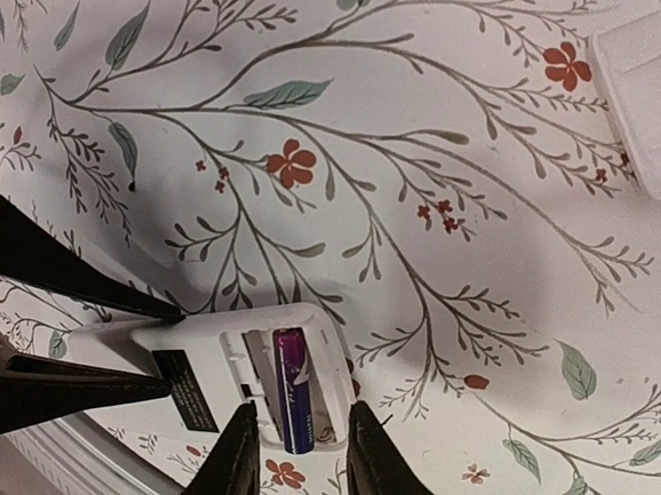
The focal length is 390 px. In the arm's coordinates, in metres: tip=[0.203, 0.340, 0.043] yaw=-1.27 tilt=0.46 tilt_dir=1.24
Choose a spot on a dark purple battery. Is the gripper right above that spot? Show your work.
Dark purple battery: at (291, 351)
Going straight down, the gripper lands at: (330, 373)
Gap right in the picture ≈ -0.011 m
Gap up in the picture ≈ 0.009 m
Picture right, in the arm's axes = (cos(yaw), sin(yaw)) = (cos(-1.27), sin(-1.27)) = (0.296, -0.955)
Picture up, in the arm's axes = (-sin(yaw), cos(yaw)) = (0.955, 0.296)
Move = gap right × picture right + gap up × picture up = -0.011 × (0.296, -0.955) + 0.009 × (0.955, 0.296) = (0.005, 0.013) m
New position = tip + move = (0.203, 0.340) + (0.005, 0.013) = (0.208, 0.353) m
Length of the move = √(0.005² + 0.013²) = 0.014 m
Lined up (within 0.02 m)? 0.014 < 0.02, so yes
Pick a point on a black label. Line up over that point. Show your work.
Black label: at (174, 364)
Going straight down, the gripper lands at: (330, 373)
Gap right in the picture ≈ -0.056 m
Gap up in the picture ≈ -0.006 m (measured in the arm's xy plane; from this camera angle, the point appears above the landing spot)
Picture right, in the arm's axes = (cos(yaw), sin(yaw)) = (cos(-1.27), sin(-1.27)) = (0.296, -0.955)
Picture up, in the arm's axes = (-sin(yaw), cos(yaw)) = (0.955, 0.296)
Move = gap right × picture right + gap up × picture up = -0.056 × (0.296, -0.955) + (-0.006) × (0.955, 0.296) = (-0.022, 0.052) m
New position = tip + move = (0.203, 0.340) + (-0.022, 0.052) = (0.181, 0.392) m
Length of the move = √((-0.022)² + 0.052²) = 0.056 m
Lined up before the move (within 0.02 m)? 0.056 ≥ 0.02, so no
